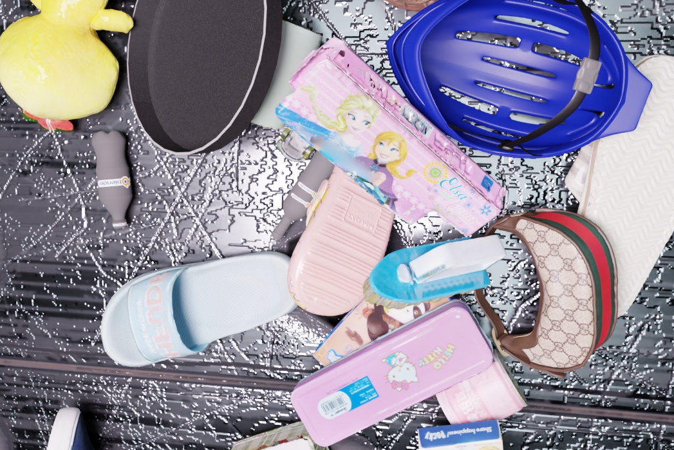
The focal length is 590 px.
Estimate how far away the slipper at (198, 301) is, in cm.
65.7
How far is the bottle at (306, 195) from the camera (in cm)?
64.5
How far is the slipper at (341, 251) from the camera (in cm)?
62.2
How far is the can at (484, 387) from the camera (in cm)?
62.4
